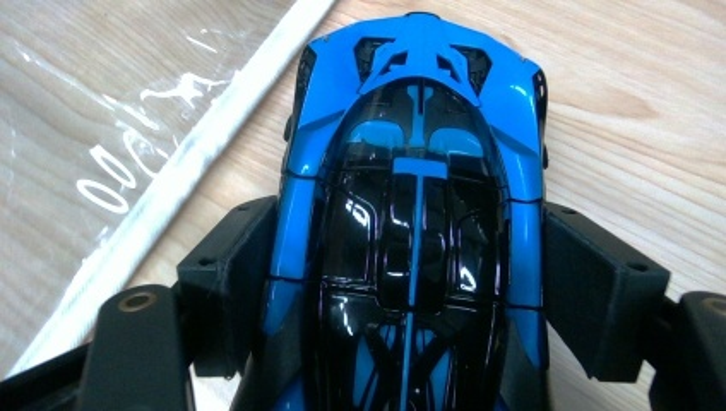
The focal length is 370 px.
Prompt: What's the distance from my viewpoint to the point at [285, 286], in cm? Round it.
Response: 7 cm.

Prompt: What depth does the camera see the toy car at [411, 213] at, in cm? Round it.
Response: 7 cm.

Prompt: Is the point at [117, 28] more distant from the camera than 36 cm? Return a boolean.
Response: False

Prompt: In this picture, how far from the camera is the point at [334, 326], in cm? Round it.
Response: 7 cm.

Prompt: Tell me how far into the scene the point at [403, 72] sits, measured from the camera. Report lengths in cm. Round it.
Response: 8 cm.

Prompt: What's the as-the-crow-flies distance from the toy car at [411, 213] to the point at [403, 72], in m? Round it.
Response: 0.03 m.

